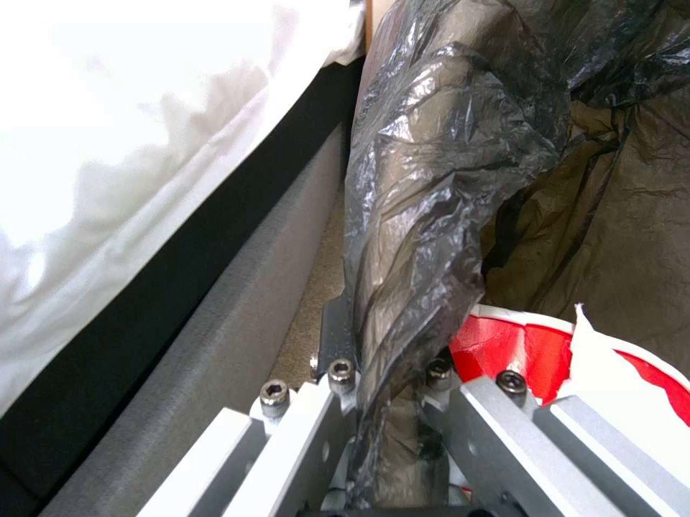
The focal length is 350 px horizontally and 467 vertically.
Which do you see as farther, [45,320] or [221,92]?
[221,92]

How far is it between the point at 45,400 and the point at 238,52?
26.6 cm

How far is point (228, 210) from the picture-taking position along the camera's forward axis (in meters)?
0.424

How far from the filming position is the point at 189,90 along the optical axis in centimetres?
28.2

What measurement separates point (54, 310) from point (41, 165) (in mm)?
74

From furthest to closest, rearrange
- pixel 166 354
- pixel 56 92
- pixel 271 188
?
pixel 271 188 → pixel 166 354 → pixel 56 92

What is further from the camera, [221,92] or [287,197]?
[287,197]

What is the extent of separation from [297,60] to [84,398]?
0.339 metres

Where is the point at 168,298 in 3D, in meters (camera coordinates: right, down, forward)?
(-0.184, 0.029, 0.368)

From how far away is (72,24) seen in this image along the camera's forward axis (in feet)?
0.695

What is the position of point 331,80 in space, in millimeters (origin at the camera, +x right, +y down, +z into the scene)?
(-20, -232, 602)

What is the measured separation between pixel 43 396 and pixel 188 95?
8.24 inches

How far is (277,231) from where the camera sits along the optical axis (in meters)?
0.533

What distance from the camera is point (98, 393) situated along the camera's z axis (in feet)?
1.042

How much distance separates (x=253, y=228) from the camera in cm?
50.2

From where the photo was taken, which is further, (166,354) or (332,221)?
(332,221)

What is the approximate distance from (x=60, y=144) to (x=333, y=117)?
1.680 ft

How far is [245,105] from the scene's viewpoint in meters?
0.345

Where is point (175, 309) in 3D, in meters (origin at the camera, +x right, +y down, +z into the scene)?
(-0.184, 0.040, 0.385)

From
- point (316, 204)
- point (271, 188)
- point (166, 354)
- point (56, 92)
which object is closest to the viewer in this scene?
point (56, 92)

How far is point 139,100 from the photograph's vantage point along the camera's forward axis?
9.77 inches

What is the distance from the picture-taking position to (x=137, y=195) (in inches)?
10.27

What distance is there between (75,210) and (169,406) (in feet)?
0.643
